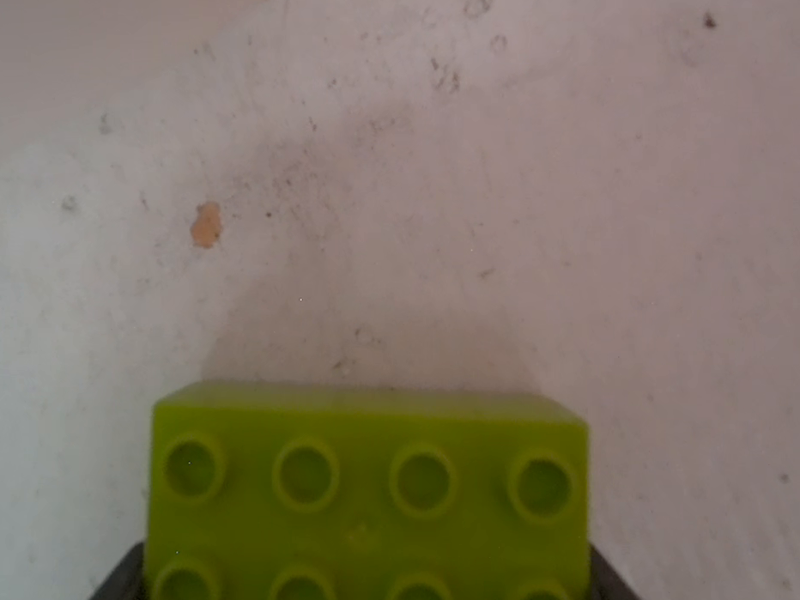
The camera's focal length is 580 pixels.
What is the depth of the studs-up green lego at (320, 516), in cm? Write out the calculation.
Real size ≈ 6.2 cm
Edge pixels: (149, 506), (586, 533)
Apparent size = √((586 - 149)² + (533 - 506)²) = 438 px
Depth = focal length × real size / apparent size = 580 × 6.2 / 438 = 8.2 cm
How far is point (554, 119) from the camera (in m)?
0.10
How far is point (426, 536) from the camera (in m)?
0.08
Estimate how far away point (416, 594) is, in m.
0.08
